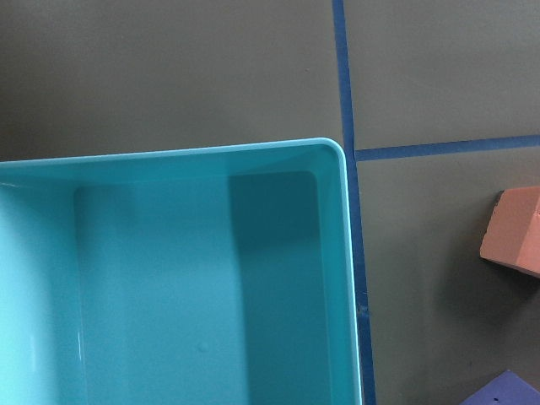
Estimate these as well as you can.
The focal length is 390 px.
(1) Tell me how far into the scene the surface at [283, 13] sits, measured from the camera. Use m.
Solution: 0.35 meters
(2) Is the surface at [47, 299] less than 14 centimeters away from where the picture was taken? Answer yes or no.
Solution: No
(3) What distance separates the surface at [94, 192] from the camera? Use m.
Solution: 0.36 meters
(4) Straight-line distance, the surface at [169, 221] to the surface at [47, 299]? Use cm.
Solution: 12 centimeters
